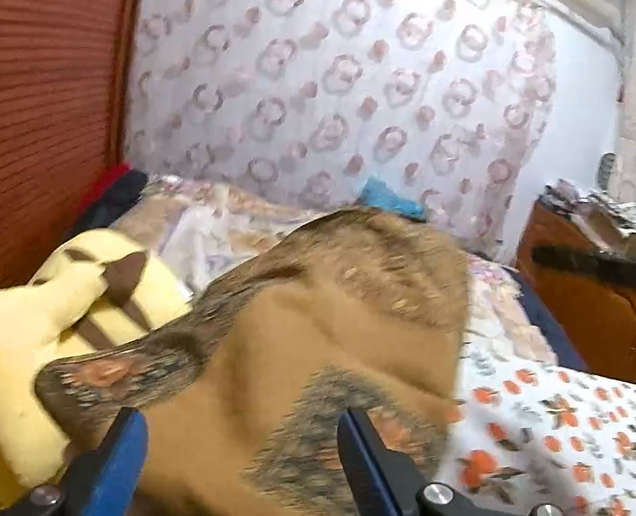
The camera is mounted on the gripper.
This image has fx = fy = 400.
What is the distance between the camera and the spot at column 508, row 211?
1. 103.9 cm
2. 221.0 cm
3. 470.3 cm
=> 2.
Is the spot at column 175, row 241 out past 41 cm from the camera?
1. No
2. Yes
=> 2.
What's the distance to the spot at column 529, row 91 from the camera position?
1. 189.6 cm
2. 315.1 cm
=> 1.
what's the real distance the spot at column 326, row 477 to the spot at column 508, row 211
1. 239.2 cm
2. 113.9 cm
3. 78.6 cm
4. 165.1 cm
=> 1.
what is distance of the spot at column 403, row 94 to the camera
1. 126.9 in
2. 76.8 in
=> 2.
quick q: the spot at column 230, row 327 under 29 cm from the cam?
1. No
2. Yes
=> 2.
